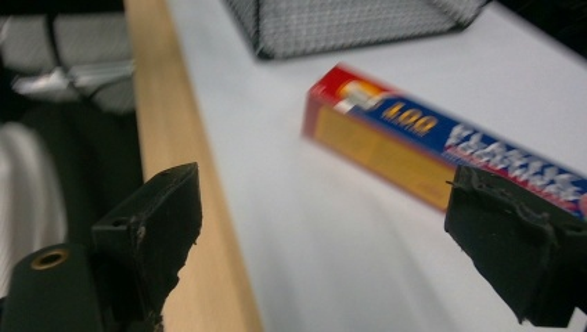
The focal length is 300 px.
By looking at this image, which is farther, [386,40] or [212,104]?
[386,40]

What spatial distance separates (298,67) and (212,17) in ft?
0.49

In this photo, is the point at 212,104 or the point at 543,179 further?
the point at 212,104

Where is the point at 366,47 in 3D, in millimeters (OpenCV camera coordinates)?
(93, -151, 383)

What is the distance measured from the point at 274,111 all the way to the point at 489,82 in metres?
0.27

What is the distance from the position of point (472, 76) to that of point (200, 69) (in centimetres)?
32.3

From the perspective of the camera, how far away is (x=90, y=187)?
27.1cm

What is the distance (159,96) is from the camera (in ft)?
1.04

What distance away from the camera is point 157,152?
0.919ft

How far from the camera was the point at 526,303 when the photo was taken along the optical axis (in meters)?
0.07

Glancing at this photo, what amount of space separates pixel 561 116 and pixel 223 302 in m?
0.40

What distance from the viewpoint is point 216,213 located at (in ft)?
0.81

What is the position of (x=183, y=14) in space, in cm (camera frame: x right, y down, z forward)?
(-14.5, -20.1, 39.7)

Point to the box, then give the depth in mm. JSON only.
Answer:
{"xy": [428, 141], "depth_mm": 218}

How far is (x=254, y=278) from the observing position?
0.20m

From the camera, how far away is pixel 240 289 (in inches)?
8.39

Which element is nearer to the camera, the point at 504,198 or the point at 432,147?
the point at 504,198

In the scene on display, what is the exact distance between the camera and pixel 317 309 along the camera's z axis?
193mm
